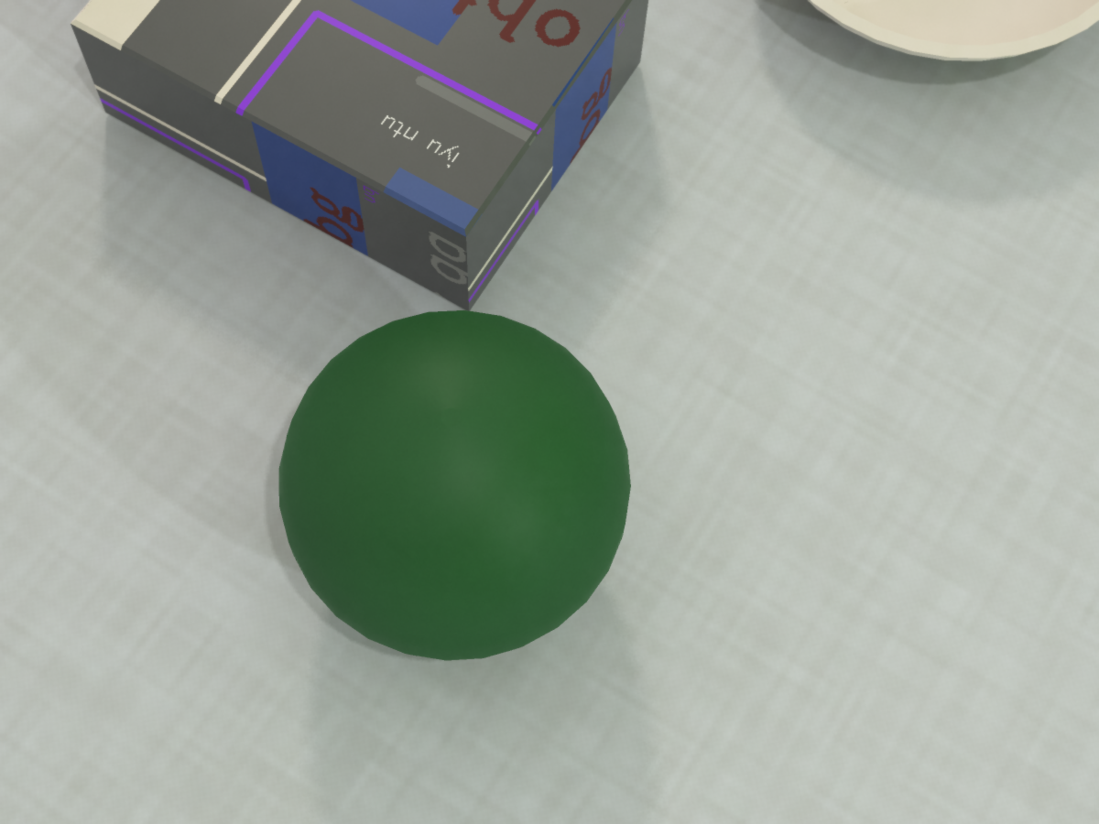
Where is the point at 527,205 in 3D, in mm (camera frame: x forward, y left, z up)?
(311, 4, 39)

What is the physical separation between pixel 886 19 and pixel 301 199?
4.89 inches

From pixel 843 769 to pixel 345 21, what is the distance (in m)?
0.159

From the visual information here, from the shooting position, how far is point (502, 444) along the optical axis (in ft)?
0.797

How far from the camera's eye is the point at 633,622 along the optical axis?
11.44 inches

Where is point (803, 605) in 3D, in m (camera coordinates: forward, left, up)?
(0.292, -0.045, -0.034)

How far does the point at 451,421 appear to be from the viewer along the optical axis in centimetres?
24.3

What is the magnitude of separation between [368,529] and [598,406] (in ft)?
0.136

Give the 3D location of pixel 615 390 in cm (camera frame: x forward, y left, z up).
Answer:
(30.8, -1.2, 0.4)

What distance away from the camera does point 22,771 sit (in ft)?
0.910

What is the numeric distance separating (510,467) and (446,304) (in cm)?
7.7

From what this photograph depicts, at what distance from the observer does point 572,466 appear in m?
0.248

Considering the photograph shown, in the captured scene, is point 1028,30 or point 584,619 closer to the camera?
point 584,619

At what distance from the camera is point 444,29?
0.301 m

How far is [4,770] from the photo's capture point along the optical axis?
27.7cm

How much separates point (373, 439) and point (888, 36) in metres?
0.139

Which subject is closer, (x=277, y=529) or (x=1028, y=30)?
(x=277, y=529)

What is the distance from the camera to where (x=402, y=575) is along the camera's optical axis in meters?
0.245

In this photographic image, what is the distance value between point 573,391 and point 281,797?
0.086 m

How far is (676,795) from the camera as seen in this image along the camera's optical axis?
0.915 feet
